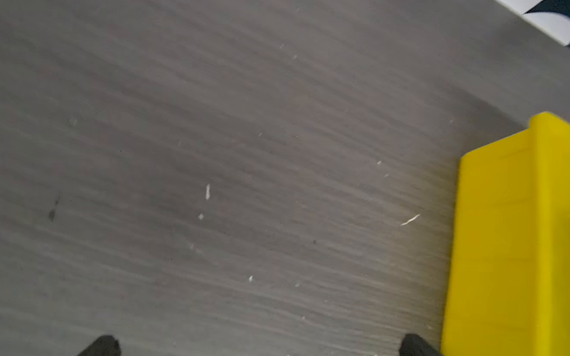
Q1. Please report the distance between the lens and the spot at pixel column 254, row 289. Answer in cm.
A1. 20.5

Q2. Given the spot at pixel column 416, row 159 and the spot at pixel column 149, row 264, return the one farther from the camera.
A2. spot at pixel column 416, row 159

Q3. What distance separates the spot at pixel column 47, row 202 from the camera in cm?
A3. 16.4

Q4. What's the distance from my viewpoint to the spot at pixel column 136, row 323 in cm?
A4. 16.7

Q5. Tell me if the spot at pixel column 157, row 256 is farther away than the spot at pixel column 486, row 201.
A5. no

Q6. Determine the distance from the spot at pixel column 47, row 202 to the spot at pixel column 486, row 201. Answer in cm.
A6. 34.5

